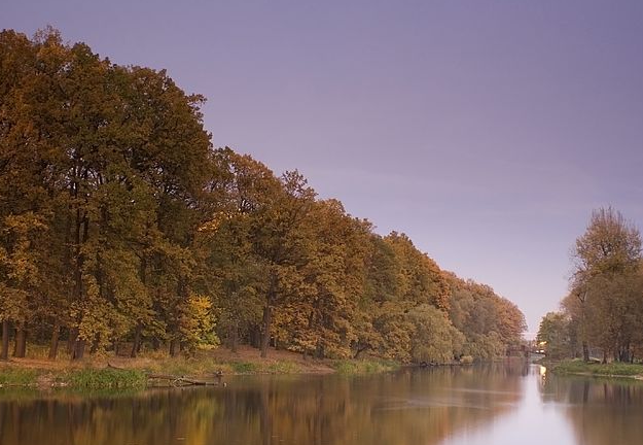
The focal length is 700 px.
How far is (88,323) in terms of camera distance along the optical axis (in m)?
35.8

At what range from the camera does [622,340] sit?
7608cm

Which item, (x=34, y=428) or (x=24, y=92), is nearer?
(x=34, y=428)

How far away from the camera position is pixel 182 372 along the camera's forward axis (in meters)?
42.9

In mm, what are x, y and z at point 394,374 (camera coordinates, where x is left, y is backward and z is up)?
(-6910, -66315, -14411)

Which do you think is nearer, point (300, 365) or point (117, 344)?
point (117, 344)

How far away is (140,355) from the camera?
44694 millimetres

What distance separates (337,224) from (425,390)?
97.9 ft

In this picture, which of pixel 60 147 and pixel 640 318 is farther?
pixel 640 318

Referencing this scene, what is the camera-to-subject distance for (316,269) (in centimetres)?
6323

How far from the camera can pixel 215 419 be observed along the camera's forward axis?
24656mm

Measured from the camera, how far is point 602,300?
74.9 meters

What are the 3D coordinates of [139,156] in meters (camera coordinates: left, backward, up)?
(11.06, -42.34, 4.02)

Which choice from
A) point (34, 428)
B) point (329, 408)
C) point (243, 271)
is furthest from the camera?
point (243, 271)

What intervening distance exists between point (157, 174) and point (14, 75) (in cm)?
1076

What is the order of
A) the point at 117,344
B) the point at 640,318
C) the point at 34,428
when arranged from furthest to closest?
the point at 640,318
the point at 117,344
the point at 34,428

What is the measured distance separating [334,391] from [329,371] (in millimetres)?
22903

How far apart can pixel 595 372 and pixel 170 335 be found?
4852cm

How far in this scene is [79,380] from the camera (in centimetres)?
3407

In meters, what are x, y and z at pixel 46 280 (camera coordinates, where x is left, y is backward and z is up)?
(15.28, -38.23, -3.23)

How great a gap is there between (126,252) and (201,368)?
1208cm

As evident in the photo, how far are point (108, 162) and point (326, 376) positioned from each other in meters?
28.8

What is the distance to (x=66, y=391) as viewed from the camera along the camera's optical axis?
3158 cm
